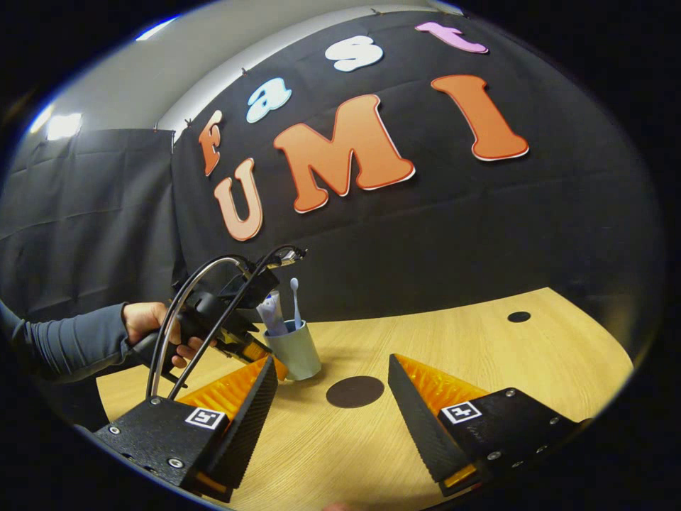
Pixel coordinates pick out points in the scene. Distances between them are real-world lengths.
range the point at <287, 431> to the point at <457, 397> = 29.0 cm
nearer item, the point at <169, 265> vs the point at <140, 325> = the point at <140, 325>
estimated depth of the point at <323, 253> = 70.7 cm
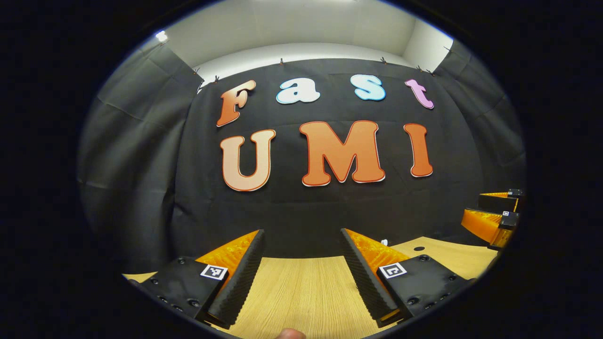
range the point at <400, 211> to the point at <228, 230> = 24.6 cm
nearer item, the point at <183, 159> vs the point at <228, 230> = the point at <228, 230>
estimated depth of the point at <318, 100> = 20.2 cm
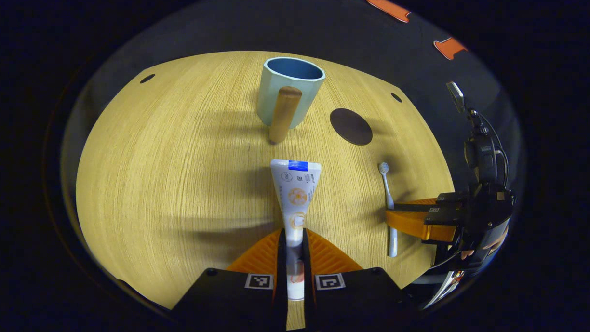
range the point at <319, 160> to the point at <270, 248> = 15.6 cm
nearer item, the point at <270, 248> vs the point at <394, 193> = the point at <270, 248>
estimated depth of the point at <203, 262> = 12.3 cm
